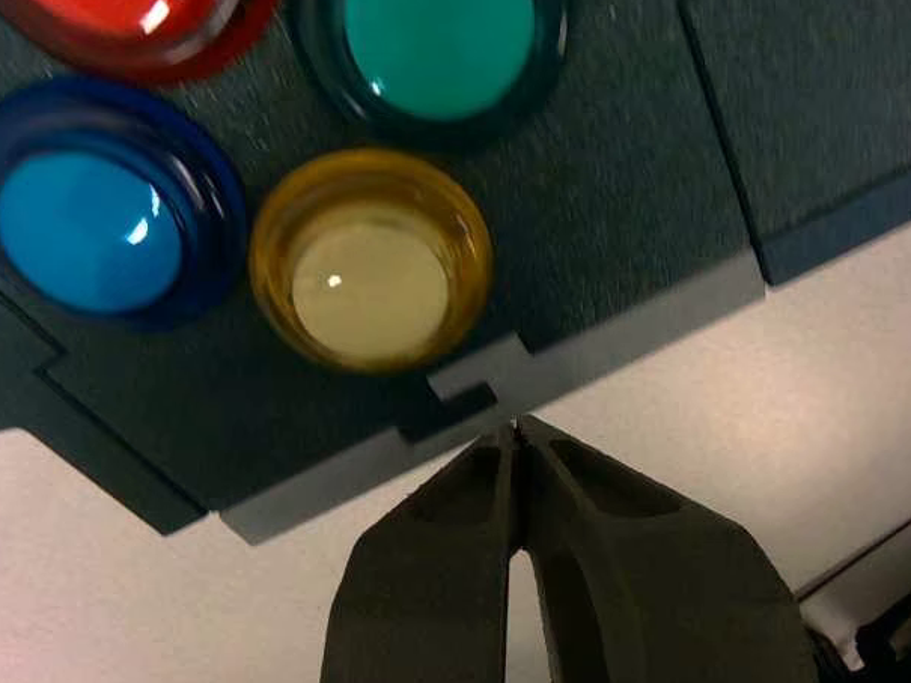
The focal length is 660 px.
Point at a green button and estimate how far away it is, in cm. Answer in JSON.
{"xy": [440, 38], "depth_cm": 7.4}
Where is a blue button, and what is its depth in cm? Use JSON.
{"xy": [89, 230], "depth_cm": 7.7}
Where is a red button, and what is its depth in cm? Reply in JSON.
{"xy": [137, 5], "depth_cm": 6.8}
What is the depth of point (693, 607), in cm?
7.0
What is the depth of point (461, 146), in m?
0.09
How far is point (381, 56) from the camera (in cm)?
7.4
